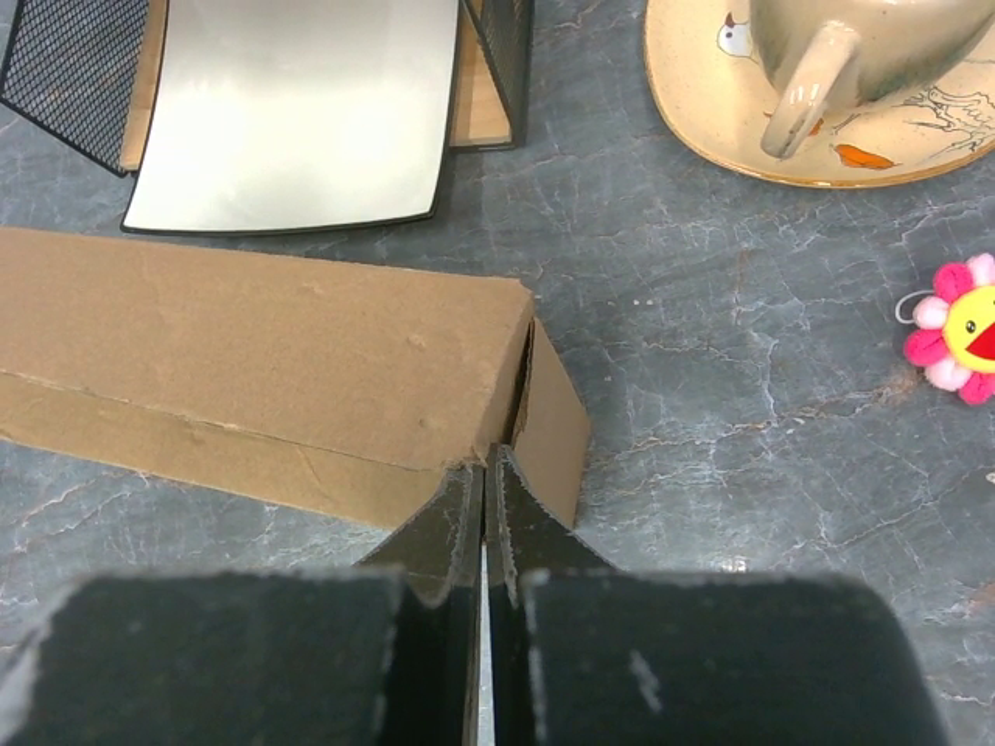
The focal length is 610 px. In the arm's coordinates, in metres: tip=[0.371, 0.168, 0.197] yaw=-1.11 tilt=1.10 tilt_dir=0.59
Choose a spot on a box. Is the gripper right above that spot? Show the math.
Box: at (313, 384)
Where the gripper would land: (571, 484)
Error right in the picture ~ -0.047 m
Error up in the picture ~ 0.021 m
Picture right, in the arm's axes = (cos(yaw), sin(yaw)) = (cos(-1.11), sin(-1.11)) = (0.445, -0.896)
Picture up, in the arm's axes = (-sin(yaw), cos(yaw)) = (0.896, 0.445)
Move = error right * picture right + error up * picture up = -0.047 * (0.445, -0.896) + 0.021 * (0.896, 0.445) = (-0.002, 0.051) m
New position = tip + move = (0.371, 0.168) + (-0.002, 0.051) = (0.369, 0.219) m
Length of the move = sqrt((-0.002)**2 + 0.051**2) = 0.051 m
Lined up (within 0.02 m)? 0.051 >= 0.02, so no
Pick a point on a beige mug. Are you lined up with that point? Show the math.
Beige mug: at (834, 55)
Where the gripper would land: (571, 484)
Error right in the picture ~ 0.122 m
Error up in the picture ~ 0.166 m
Picture right, in the arm's axes = (cos(yaw), sin(yaw)) = (cos(-1.11), sin(-1.11)) = (0.445, -0.896)
Picture up, in the arm's axes = (-sin(yaw), cos(yaw)) = (0.896, 0.445)
Move = error right * picture right + error up * picture up = 0.122 * (0.445, -0.896) + 0.166 * (0.896, 0.445) = (0.203, -0.035) m
New position = tip + move = (0.371, 0.168) + (0.203, -0.035) = (0.574, 0.133) m
Length of the move = sqrt(0.203**2 + (-0.035)**2) = 0.206 m
Lined up (within 0.02 m)? 0.206 >= 0.02, so no
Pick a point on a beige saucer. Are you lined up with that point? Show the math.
Beige saucer: at (717, 100)
Where the gripper would land: (571, 484)
Error right in the picture ~ 0.087 m
Error up in the picture ~ 0.205 m
Picture right, in the arm's axes = (cos(yaw), sin(yaw)) = (cos(-1.11), sin(-1.11)) = (0.445, -0.896)
Picture up, in the arm's axes = (-sin(yaw), cos(yaw)) = (0.896, 0.445)
Move = error right * picture right + error up * picture up = 0.087 * (0.445, -0.896) + 0.205 * (0.896, 0.445) = (0.222, 0.013) m
New position = tip + move = (0.371, 0.168) + (0.222, 0.013) = (0.593, 0.181) m
Length of the move = sqrt(0.222**2 + 0.013**2) = 0.222 m
Lined up (within 0.02 m)? 0.222 >= 0.02, so no
